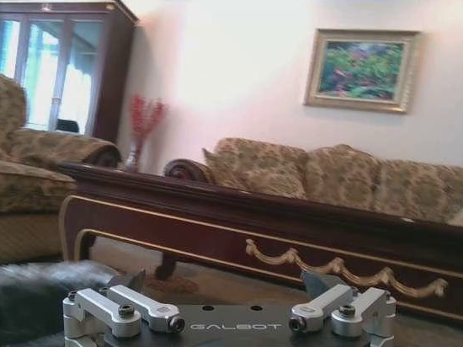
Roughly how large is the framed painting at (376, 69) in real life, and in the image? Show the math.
Actual span ~ 83.5 cm
Endpoints: (310, 63), (418, 73)
Apparent span = sqrt((418 - 310)**2 + (73 - 63)**2) = 108 px
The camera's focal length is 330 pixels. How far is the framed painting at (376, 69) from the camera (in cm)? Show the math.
Distance from the camera = focal length * actual span / apparent span = 330 * 83.5 / 108 = 255.1 cm
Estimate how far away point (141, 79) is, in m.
3.33
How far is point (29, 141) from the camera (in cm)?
186.7
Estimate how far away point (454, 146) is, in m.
2.49
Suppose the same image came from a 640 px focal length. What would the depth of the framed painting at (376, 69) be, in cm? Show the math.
Distance from the camera = focal length * actual span / apparent span = 640 * 83.5 / 108 = 494.8 cm
